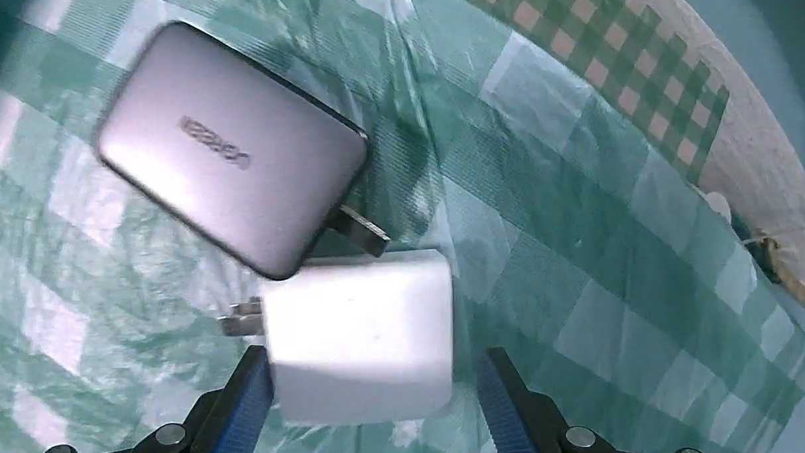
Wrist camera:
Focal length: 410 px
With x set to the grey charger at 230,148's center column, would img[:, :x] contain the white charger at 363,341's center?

no

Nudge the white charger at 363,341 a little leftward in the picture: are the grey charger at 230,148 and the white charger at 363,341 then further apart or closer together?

closer together

